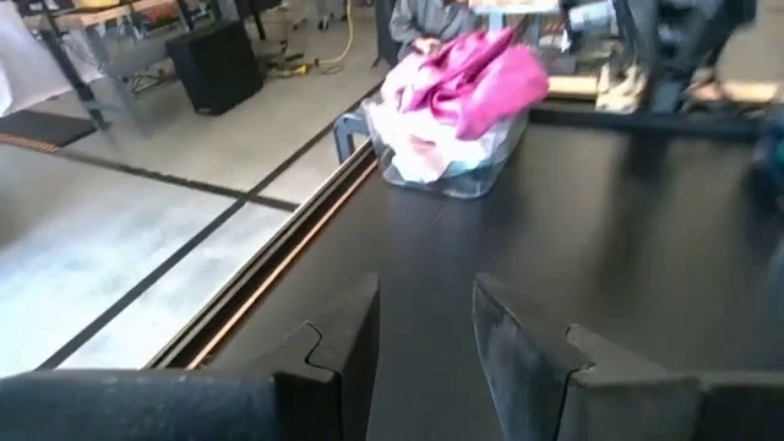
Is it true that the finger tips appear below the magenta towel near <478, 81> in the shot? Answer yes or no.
yes
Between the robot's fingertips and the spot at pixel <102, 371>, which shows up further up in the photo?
the robot's fingertips
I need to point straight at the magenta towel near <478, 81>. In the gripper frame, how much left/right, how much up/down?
right 9.2 centimeters and up 5.4 centimeters
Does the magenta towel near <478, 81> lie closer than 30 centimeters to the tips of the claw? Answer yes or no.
no
